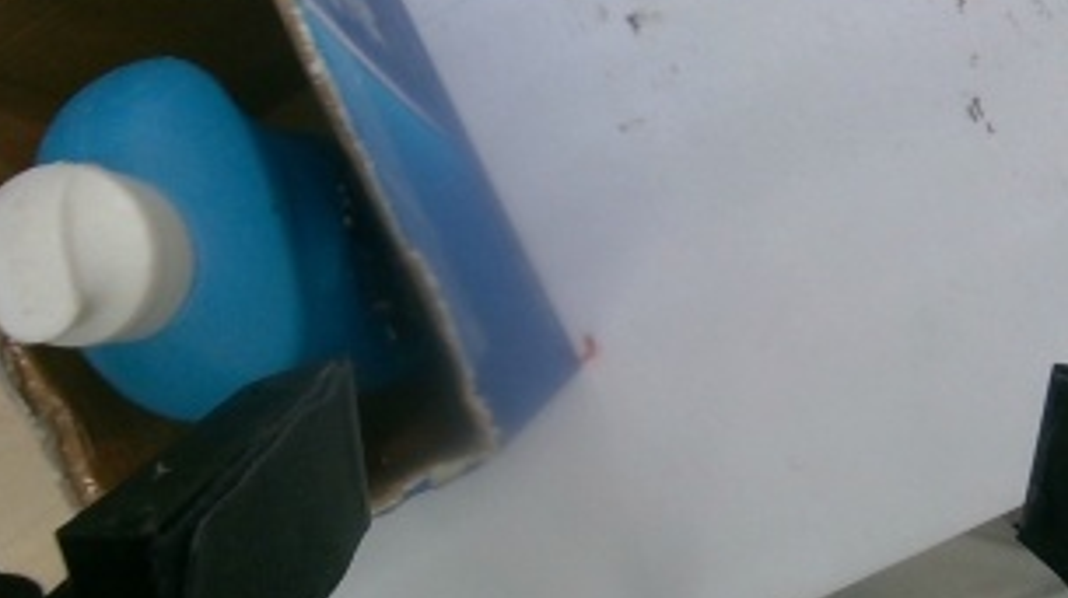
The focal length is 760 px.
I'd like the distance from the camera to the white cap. 128 mm
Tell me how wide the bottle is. 69 mm
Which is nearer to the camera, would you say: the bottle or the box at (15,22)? The bottle
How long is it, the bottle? 98 mm
